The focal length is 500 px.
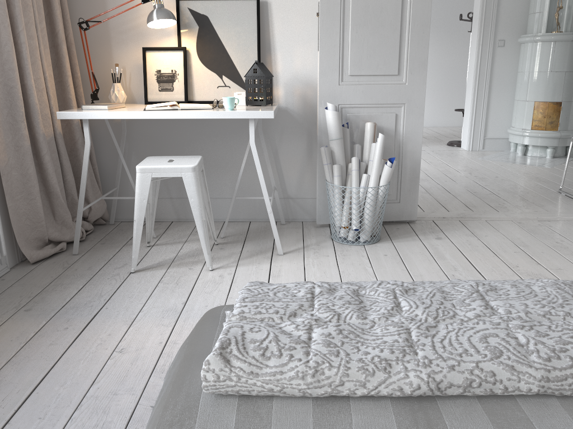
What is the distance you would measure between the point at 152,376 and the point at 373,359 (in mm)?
1171

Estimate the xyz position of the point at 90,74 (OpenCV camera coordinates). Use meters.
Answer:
(-1.22, -0.86, 3.09)

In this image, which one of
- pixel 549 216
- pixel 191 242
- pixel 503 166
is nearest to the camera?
pixel 191 242

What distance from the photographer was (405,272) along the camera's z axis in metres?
2.47

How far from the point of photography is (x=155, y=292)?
2252 mm

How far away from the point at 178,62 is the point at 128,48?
34 centimetres

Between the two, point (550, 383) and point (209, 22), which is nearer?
point (550, 383)

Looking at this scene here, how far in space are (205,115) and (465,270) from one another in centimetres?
151

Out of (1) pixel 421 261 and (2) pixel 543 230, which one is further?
(2) pixel 543 230

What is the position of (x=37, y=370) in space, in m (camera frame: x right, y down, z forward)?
(-0.84, 0.53, 1.67)

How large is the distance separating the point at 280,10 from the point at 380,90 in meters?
0.77

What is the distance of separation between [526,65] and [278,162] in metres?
3.83

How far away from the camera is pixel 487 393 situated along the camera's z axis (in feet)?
2.08

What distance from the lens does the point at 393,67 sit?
9.70ft

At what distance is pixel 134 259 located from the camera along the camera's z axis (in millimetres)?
2464

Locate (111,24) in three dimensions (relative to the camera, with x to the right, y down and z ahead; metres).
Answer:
(-1.06, -1.14, 3.01)

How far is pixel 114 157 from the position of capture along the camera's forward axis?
10.6 ft

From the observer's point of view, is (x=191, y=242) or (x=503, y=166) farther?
(x=503, y=166)

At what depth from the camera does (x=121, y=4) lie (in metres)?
2.80

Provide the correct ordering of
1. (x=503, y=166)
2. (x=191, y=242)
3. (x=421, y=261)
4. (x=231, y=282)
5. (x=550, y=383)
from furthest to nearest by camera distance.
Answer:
(x=503, y=166)
(x=191, y=242)
(x=421, y=261)
(x=231, y=282)
(x=550, y=383)

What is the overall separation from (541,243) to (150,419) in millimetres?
2731

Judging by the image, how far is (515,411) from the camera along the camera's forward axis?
617 mm

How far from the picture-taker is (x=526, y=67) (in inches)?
218
